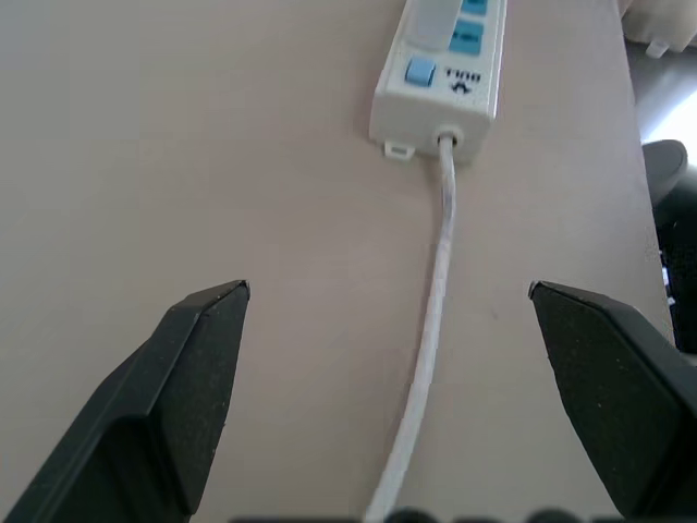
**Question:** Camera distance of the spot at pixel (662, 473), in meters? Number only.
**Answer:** 0.062

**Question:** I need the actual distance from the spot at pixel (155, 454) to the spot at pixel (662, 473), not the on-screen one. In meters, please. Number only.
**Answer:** 0.074

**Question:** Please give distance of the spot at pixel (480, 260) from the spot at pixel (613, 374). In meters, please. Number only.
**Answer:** 0.122

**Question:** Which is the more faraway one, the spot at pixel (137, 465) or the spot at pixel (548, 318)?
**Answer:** spot at pixel (548, 318)

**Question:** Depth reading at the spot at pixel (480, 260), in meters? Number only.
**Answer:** 0.193

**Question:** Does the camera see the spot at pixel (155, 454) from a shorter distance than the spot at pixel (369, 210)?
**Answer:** yes

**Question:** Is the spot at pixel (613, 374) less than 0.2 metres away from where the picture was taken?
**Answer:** yes

